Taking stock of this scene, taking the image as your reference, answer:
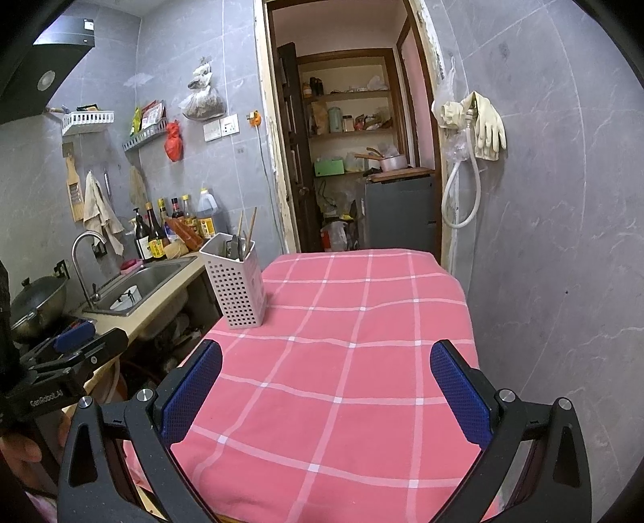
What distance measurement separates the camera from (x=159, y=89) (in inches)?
30.51

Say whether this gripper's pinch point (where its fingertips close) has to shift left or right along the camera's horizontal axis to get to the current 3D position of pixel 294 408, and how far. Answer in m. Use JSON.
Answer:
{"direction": "left", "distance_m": 0.036}

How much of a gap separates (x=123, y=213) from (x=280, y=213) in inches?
31.08

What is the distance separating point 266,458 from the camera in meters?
0.200

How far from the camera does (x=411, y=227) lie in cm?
135.1

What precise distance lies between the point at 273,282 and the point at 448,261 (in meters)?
0.814

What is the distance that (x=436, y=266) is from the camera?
55.0cm

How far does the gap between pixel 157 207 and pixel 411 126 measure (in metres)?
1.919

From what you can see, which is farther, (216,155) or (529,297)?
(216,155)

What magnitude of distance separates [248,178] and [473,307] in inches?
45.90

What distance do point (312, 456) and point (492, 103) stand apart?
1032 mm

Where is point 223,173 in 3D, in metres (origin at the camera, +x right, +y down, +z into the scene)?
(-0.436, -0.427, 0.963)

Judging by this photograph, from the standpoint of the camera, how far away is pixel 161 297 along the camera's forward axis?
601mm

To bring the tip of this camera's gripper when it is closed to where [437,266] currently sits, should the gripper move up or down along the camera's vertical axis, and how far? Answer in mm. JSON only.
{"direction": "up", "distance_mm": 49}

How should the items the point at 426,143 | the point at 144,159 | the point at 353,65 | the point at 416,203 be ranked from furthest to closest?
the point at 353,65
the point at 426,143
the point at 416,203
the point at 144,159

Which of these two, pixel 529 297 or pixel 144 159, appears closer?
pixel 529 297

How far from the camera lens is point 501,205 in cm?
68.5

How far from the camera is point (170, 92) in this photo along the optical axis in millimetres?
788

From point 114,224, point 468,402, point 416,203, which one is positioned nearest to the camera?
point 468,402

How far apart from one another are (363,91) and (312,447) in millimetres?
2342

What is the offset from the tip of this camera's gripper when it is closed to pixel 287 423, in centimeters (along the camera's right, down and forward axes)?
(-4.2, 14.0, 11.9)

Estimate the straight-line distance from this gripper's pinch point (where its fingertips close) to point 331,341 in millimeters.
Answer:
268

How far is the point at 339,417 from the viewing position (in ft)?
0.839

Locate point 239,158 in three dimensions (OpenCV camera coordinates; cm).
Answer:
(-35.4, -47.8, 93.1)

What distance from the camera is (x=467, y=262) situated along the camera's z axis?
1001 mm

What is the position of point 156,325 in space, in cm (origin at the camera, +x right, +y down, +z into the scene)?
(-57.0, 18.4, 69.9)

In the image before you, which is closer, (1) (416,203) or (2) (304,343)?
(2) (304,343)
